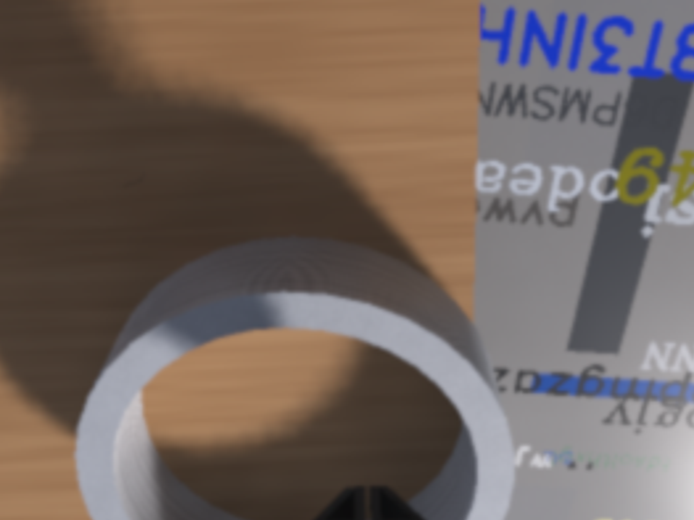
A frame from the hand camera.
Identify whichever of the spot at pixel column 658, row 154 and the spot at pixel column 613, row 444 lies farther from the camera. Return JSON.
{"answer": "spot at pixel column 613, row 444"}

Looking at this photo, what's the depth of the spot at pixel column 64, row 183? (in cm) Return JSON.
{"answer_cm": 16.2}

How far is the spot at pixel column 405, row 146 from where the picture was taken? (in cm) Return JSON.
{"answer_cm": 15.8}

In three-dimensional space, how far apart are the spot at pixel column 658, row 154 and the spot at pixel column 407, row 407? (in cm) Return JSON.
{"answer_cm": 7.8}

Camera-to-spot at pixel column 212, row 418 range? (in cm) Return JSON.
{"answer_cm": 18.8}

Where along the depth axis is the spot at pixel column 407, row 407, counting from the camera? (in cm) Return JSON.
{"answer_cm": 18.6}

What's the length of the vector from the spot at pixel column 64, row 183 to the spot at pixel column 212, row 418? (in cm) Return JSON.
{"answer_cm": 6.4}

